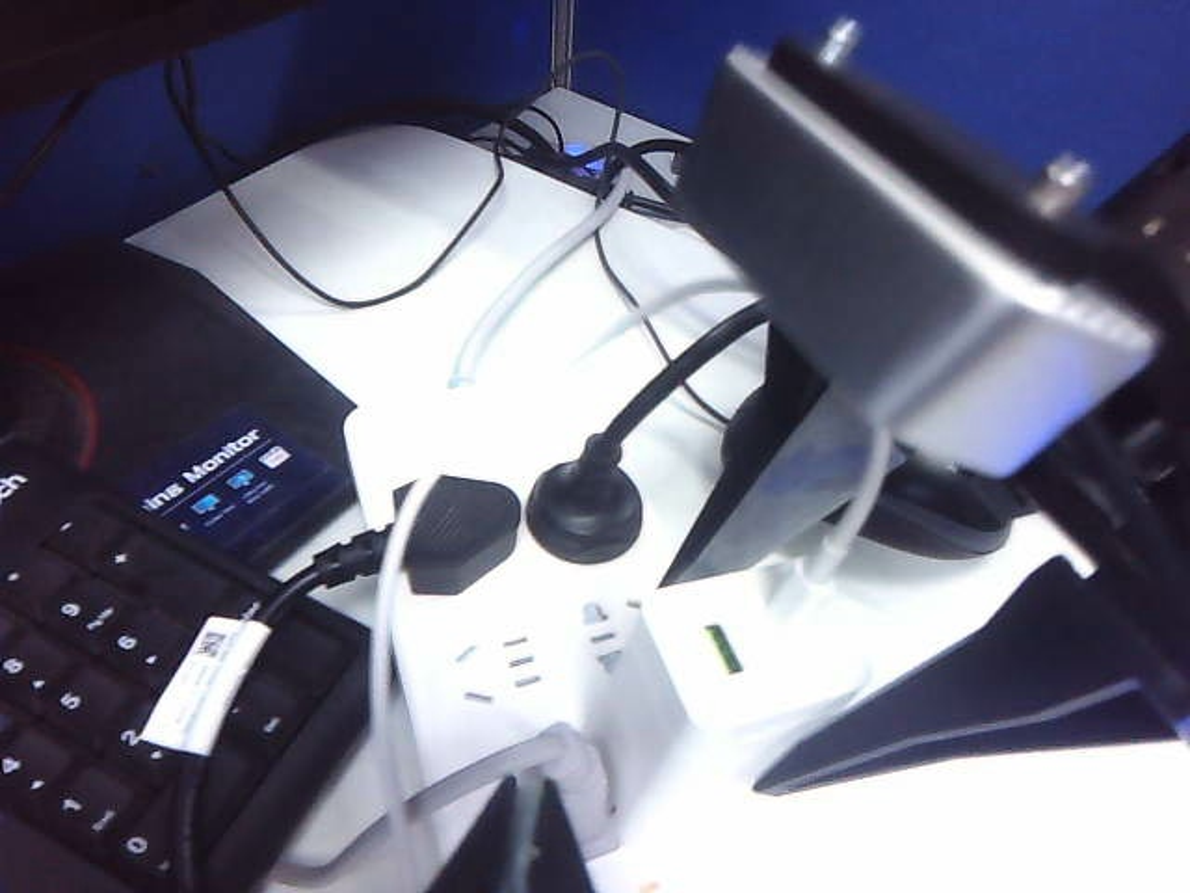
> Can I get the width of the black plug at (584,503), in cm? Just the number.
3.4
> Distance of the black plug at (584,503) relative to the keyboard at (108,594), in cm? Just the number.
13.9
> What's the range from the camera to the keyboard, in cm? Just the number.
24.4
